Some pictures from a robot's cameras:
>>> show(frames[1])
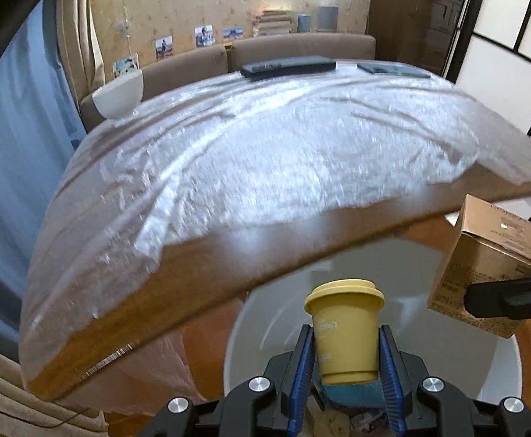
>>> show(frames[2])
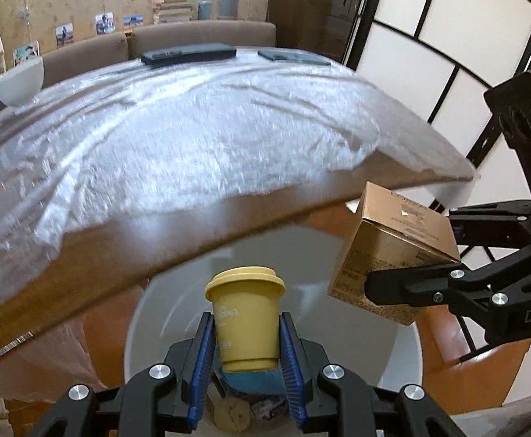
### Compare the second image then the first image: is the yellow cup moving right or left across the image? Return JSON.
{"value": "right"}

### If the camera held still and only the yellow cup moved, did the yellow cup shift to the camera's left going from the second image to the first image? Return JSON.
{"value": "no"}

